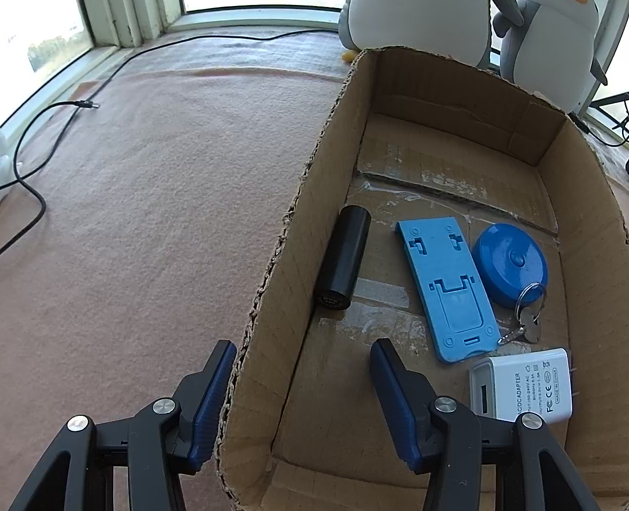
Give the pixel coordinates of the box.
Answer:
(608,215)

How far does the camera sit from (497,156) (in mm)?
208

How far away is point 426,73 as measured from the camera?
0.19m

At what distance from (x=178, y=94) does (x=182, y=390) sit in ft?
0.89

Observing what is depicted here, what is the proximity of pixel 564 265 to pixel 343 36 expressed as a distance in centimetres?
32.0

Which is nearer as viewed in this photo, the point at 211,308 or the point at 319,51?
the point at 211,308

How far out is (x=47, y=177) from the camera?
188mm

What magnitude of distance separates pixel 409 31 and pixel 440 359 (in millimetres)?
304

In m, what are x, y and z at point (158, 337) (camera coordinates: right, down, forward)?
(-0.075, 0.039, 0.130)

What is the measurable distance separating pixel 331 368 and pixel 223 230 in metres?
0.09

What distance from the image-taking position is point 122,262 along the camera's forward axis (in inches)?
5.91

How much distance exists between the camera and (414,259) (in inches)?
5.66

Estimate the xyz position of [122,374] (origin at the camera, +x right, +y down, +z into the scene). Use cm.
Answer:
(-9.2, 5.7, 11.9)

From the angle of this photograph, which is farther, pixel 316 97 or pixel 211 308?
pixel 316 97

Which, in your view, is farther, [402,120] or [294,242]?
[402,120]

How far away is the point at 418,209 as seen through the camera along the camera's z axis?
6.77 inches

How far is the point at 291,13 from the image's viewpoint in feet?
1.15

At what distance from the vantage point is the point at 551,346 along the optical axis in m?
0.13
